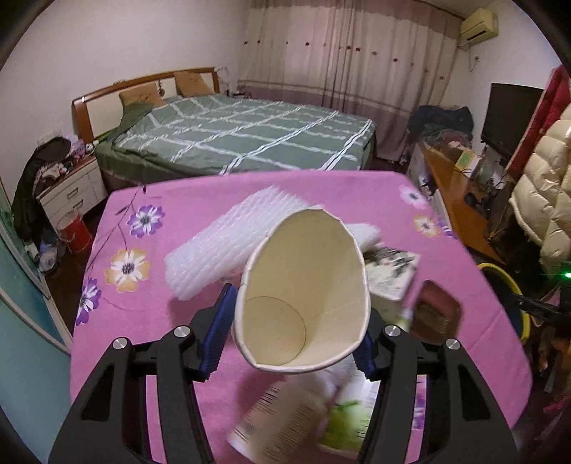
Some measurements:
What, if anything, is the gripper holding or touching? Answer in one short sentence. It is holding a rounded, shiny object with a pale rim and an orange-brown middle.
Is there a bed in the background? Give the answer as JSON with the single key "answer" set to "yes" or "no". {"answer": "yes"}
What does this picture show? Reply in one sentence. A black two-fingered gripper holds a rounded object over a cluttered table with a pink flowered cloth, in a bedroom with a green-covered bed and windows behind.
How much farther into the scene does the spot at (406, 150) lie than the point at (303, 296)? 2.10 m.
